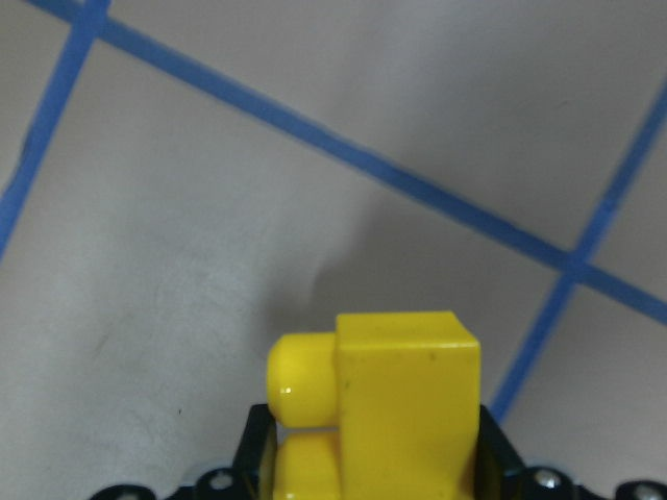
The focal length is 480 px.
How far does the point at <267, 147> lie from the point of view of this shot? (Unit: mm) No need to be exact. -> 214 mm or so.
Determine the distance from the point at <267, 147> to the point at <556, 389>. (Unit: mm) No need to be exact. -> Roughly 178 mm in a straight line.
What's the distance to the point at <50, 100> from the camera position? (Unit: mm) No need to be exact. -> The point at <50, 100> sits about 206 mm away.
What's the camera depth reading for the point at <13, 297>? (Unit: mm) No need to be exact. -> Close to 213 mm.
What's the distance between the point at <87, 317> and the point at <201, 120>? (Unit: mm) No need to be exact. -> Just about 102 mm.
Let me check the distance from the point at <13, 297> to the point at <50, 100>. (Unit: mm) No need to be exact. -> About 88 mm, straight-line.
